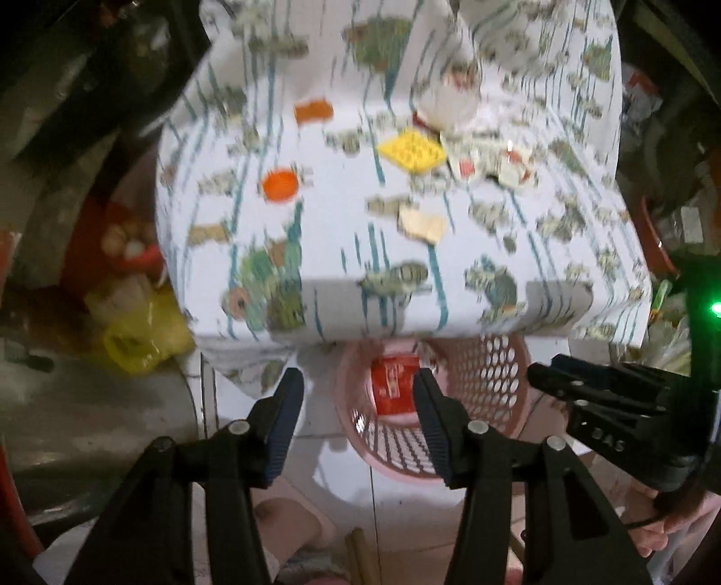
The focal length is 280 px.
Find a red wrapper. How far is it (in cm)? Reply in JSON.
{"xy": [394, 382], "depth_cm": 46.7}
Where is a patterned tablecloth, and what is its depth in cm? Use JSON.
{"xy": [342, 224], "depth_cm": 21.0}
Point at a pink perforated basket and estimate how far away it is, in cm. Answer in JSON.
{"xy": [486, 395], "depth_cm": 37.2}
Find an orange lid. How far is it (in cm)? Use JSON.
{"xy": [280, 183], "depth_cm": 21.6}
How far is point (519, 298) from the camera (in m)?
0.197
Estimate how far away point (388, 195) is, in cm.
22.1
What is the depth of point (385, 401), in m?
0.468
